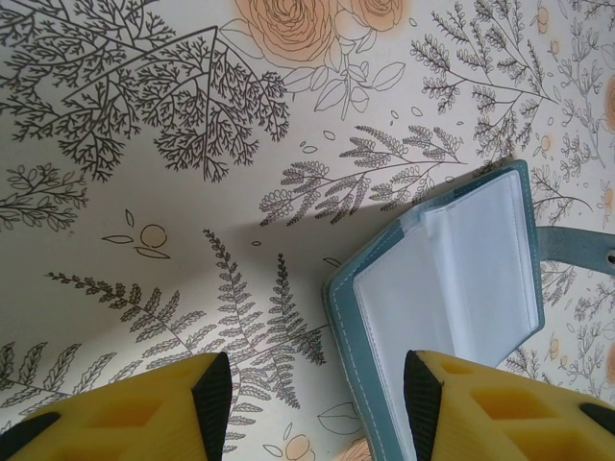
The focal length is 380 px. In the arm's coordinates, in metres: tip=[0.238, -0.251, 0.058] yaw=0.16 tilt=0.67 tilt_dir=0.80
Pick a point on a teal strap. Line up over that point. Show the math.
Teal strap: pixel (586, 249)
Where the gripper would land: (249, 322)
Offset right in the picture ≈ 0.164 m
Offset up in the picture ≈ 0.016 m
Picture right, in the arm's axes = (cos(yaw), sin(yaw)) = (cos(0.16), sin(0.16)) = (0.987, 0.159)
Picture up, in the arm's axes = (-sin(yaw), cos(yaw)) = (-0.159, 0.987)
Move = offset right × picture right + offset up × picture up = 0.164 × (0.987, 0.159) + 0.016 × (-0.159, 0.987) = (0.159, 0.042) m
Goal = tip + move = (0.238, -0.251) + (0.159, 0.042) = (0.397, -0.209) m
Distance to move = √(0.159² + 0.042²) = 0.164 m
Lined up before the move (within 0.02 m)? 0.164 ≥ 0.02, so no
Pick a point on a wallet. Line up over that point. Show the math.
Wallet: pixel (445, 282)
Where the gripper would land: (249, 322)
Offset right in the picture ≈ 0.091 m
Offset up in the picture ≈ 0.004 m
Picture right, in the arm's axes = (cos(yaw), sin(yaw)) = (cos(0.16), sin(0.16)) = (0.987, 0.159)
Picture up, in the arm's axes = (-sin(yaw), cos(yaw)) = (-0.159, 0.987)
Move = offset right × picture right + offset up × picture up = 0.091 × (0.987, 0.159) + 0.004 × (-0.159, 0.987) = (0.089, 0.018) m
Goal = tip + move = (0.238, -0.251) + (0.089, 0.018) = (0.327, -0.233) m
Distance to move = √(0.089² + 0.018²) = 0.091 m
Lined up before the move (within 0.02 m)? 0.091 ≥ 0.02, so no
